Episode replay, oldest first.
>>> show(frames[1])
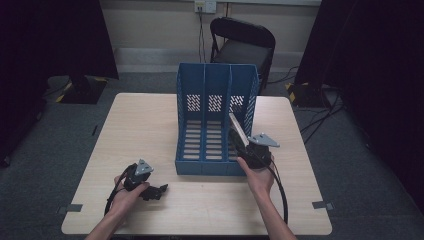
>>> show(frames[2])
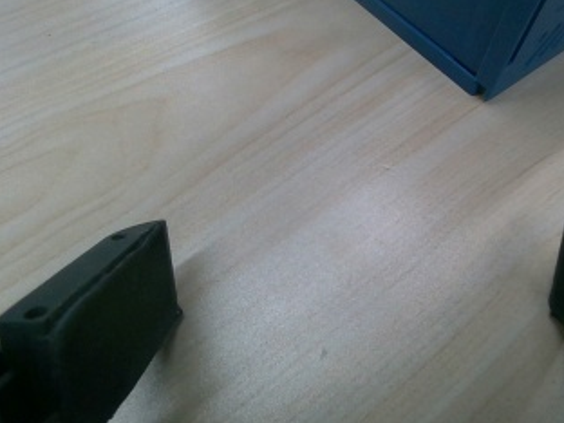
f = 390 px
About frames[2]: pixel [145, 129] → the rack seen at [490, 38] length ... 11.0 cm
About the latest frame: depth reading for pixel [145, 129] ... 13.2 cm
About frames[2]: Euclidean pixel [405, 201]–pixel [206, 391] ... 7.2 cm
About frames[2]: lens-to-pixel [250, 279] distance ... 10.6 cm
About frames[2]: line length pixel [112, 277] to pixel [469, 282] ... 8.4 cm
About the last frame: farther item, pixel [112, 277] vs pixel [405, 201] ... pixel [405, 201]
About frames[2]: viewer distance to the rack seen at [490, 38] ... 10.8 cm
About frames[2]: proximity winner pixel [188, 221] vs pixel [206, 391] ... pixel [206, 391]
